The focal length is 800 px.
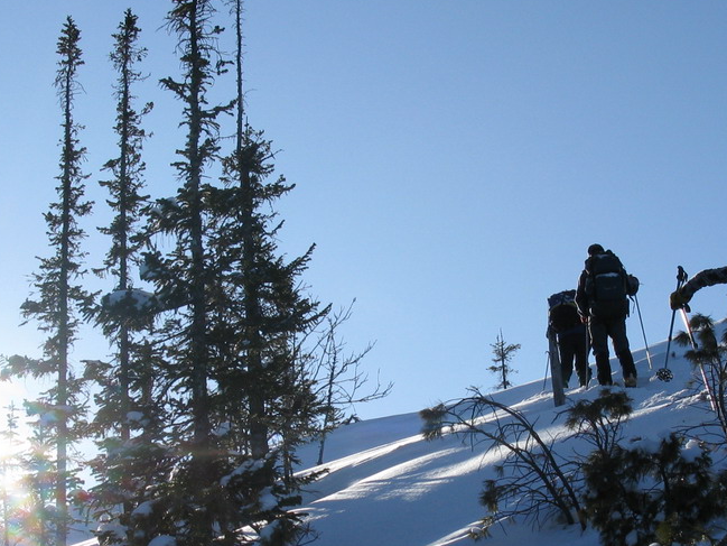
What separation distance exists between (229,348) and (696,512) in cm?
913

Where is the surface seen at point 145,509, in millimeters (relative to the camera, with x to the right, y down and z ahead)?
(-1162, 1285, 4322)

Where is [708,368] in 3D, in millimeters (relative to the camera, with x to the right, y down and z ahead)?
(2324, 639, 5163)

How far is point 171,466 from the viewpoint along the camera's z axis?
462cm

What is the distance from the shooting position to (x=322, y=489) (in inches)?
557

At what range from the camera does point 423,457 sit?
12.9 m

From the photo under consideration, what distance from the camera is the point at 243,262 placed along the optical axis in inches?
599

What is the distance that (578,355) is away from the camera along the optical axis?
41.4 feet

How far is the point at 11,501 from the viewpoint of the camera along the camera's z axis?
20191mm

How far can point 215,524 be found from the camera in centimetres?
419

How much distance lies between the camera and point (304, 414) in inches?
532

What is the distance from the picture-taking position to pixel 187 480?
170 inches

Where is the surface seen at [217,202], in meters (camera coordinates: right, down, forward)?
(-2.53, -1.15, 15.19)
